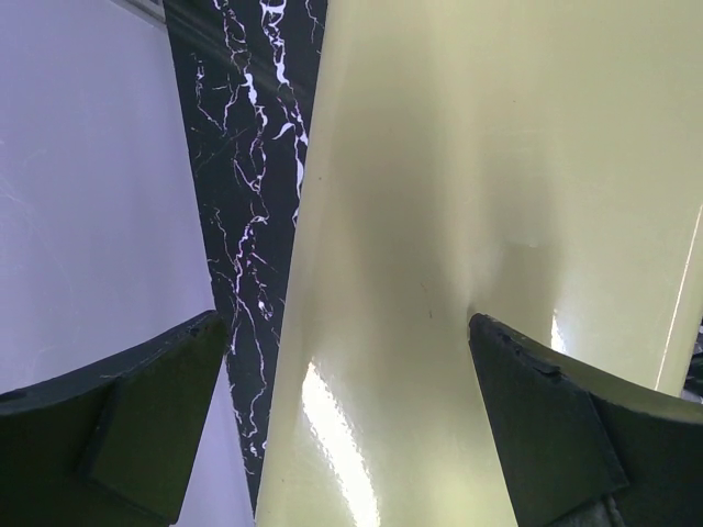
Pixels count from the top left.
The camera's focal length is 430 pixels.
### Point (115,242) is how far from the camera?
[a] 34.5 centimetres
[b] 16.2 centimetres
[a] 34.5 centimetres

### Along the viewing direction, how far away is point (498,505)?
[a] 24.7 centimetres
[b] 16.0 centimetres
[b] 16.0 centimetres

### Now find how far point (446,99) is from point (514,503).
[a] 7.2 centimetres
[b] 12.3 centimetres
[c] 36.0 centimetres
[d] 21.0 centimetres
[b] 12.3 centimetres

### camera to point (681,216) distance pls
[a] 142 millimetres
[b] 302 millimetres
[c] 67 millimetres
[a] 142 millimetres

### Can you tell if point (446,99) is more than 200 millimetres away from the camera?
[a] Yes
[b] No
[b] No

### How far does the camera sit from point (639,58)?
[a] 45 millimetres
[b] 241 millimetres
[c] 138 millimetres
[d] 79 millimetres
[c] 138 millimetres

